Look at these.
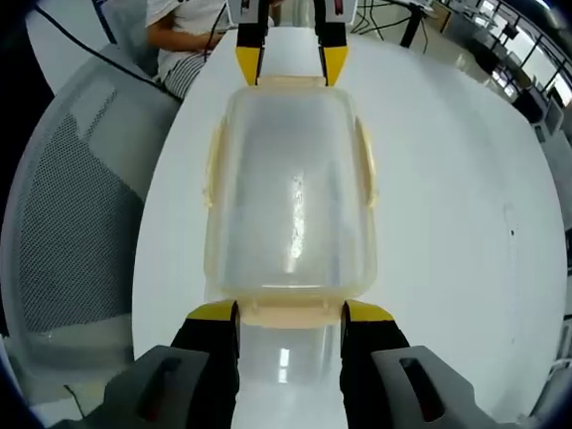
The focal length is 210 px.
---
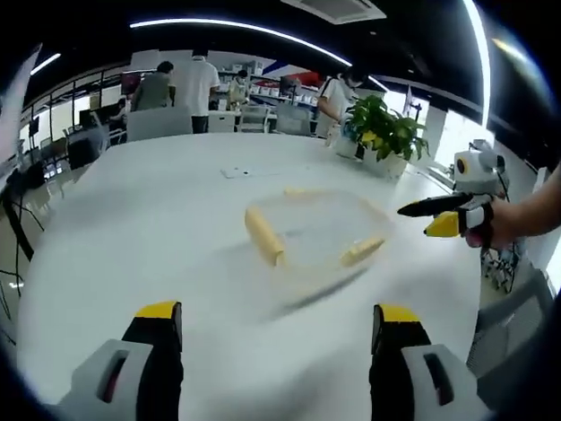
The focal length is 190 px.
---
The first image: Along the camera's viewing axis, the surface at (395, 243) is 21.4 centimetres out.
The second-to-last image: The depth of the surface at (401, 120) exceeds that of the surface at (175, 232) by 5.2 centimetres.
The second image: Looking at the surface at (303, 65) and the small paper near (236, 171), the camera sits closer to the small paper near (236, 171).
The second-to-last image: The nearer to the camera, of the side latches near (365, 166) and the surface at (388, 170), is the side latches near (365, 166).
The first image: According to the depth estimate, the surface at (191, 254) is 21.0 centimetres from the camera.
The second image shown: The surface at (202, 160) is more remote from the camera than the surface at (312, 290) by 31.7 centimetres.
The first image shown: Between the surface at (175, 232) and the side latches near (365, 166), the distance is 20.7 centimetres.
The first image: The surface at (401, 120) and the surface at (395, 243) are 19.7 centimetres apart.
